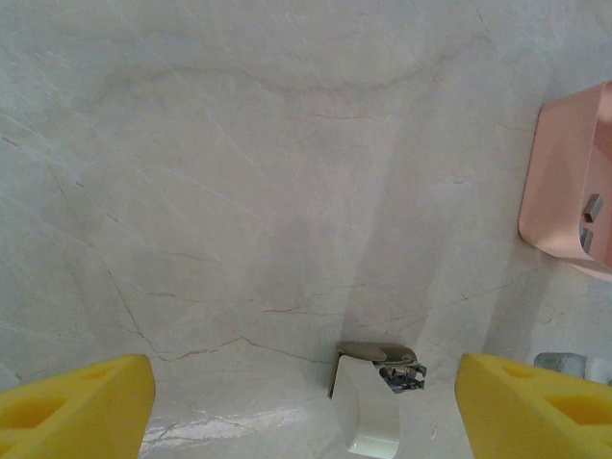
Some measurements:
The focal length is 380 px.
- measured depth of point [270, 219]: 178 millimeters
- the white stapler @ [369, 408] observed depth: 132 millimeters
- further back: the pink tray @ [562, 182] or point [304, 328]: The pink tray @ [562, 182]
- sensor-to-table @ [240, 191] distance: 168 millimeters
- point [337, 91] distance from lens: 195 millimeters
